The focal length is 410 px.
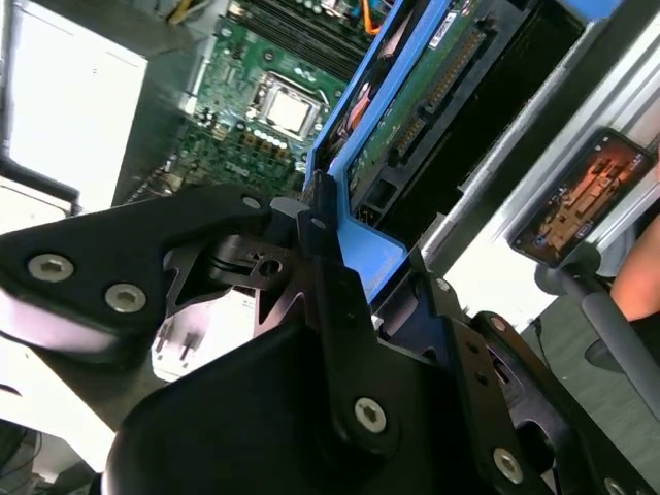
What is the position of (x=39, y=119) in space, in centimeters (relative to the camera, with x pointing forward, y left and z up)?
(27.9, 20.0, 8.7)

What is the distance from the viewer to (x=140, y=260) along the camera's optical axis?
0.244 feet

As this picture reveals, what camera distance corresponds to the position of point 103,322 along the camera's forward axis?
0.06m

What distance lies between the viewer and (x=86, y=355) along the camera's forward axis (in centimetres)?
6.4

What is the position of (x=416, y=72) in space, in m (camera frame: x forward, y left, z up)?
(0.128, -0.028, 0.055)

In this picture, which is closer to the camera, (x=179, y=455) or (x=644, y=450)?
(x=179, y=455)

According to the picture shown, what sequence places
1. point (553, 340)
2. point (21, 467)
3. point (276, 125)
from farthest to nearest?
point (21, 467) → point (553, 340) → point (276, 125)

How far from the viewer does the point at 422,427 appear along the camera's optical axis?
7.3 cm

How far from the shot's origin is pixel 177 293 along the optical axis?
0.308 feet

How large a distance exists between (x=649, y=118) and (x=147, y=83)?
49.1cm

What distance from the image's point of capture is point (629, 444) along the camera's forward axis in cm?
209.2

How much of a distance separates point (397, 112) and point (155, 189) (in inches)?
12.97

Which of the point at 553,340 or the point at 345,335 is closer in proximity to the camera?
the point at 345,335

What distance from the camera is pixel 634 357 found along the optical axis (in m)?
0.44

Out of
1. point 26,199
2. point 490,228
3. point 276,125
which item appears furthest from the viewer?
point 490,228

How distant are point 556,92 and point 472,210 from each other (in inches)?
3.58

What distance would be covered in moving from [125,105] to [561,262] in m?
0.51

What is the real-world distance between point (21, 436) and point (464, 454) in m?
2.51

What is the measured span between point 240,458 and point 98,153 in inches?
11.76

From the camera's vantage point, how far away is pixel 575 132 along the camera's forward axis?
0.44m

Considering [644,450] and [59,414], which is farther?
[644,450]

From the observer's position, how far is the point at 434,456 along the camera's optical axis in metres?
0.07

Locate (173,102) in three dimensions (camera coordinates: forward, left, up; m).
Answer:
(0.368, 0.141, 0.129)
